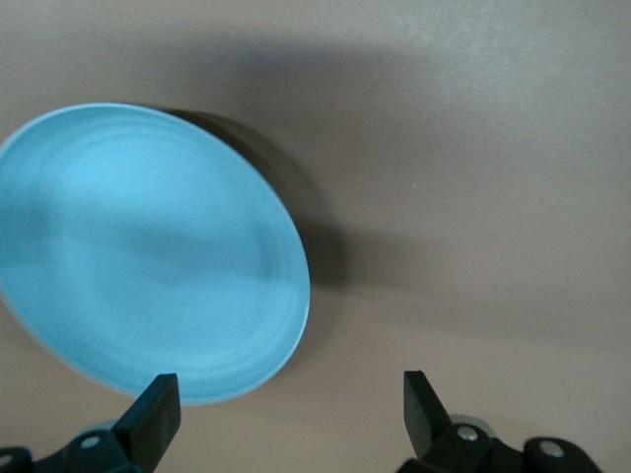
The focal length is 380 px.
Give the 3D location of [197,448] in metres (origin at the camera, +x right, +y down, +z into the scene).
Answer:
(-0.104, 0.183, 0.328)

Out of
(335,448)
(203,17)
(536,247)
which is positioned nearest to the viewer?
(203,17)

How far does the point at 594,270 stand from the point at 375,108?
0.155 metres

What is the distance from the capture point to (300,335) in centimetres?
23.3

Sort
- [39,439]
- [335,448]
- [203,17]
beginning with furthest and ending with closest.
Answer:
[39,439] > [335,448] > [203,17]

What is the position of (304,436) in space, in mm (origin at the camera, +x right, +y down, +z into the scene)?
(-11, 158, 303)

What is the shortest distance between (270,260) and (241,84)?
4.04 inches

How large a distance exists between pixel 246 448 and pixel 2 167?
0.271m

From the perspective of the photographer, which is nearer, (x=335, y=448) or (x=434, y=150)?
(x=434, y=150)

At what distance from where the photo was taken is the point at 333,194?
21.7 cm

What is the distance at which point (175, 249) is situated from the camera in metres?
0.245

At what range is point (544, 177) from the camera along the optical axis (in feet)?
0.649

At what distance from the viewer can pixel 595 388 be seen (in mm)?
248

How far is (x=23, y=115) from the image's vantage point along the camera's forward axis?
223 mm

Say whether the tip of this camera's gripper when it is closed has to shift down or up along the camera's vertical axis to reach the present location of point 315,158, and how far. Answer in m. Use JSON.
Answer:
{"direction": "up", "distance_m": 0.104}

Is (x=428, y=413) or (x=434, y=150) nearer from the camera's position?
(x=428, y=413)

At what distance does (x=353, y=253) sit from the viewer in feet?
0.758

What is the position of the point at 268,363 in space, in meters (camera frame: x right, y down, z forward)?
(-0.032, 0.082, 0.251)

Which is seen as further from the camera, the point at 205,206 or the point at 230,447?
the point at 230,447

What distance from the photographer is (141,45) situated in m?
0.198

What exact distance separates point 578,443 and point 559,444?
23.5 cm

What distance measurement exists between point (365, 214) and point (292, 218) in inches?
1.69

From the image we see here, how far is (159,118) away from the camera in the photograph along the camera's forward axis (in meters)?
0.205

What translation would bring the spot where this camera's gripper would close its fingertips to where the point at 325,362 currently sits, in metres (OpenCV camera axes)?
(0.016, 0.028, 0.105)

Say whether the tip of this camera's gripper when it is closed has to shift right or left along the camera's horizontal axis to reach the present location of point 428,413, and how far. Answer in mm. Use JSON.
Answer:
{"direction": "right", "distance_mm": 44}

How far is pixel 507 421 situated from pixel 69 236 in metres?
0.328

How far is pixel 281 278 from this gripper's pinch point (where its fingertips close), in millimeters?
84
